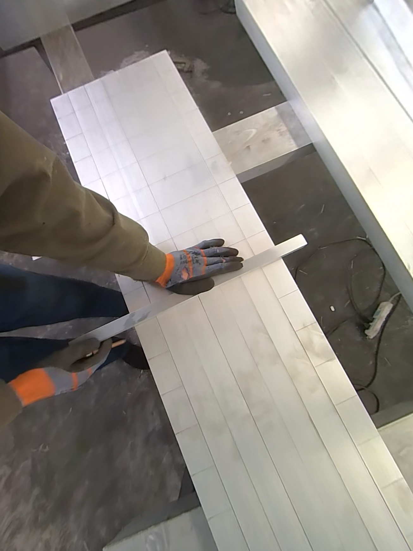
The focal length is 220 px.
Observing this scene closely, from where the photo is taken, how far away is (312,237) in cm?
119.1

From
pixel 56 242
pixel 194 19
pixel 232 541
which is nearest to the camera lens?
pixel 56 242

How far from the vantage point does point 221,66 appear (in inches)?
54.54

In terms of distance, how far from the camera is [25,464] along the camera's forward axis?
1.036 m

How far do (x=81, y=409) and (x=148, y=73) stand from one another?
53.24 inches

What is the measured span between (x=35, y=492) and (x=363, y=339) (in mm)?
1655

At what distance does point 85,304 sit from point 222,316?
512mm

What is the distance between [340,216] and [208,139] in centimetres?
96.2

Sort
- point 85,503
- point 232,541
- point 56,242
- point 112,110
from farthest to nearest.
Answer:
point 85,503 → point 112,110 → point 232,541 → point 56,242

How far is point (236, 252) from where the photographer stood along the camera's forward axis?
0.493m

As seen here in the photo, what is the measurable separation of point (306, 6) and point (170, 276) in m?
0.852

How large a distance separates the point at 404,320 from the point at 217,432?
1.127 meters

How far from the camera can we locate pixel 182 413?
438 mm

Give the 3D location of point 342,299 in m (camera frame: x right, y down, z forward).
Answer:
(0.683, 0.121, 1.125)

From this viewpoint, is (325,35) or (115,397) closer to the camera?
(325,35)

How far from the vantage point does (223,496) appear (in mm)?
411

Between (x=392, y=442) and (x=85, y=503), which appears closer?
(x=392, y=442)

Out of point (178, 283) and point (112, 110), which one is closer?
point (178, 283)

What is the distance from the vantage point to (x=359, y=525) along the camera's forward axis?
1.318ft

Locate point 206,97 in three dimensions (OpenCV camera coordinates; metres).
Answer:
(0.001, -1.142, 1.441)

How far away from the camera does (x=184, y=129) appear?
564mm

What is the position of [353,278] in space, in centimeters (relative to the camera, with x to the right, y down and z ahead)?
(74.6, 1.5, 114.5)

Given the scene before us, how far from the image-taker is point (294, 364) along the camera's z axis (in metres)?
0.449
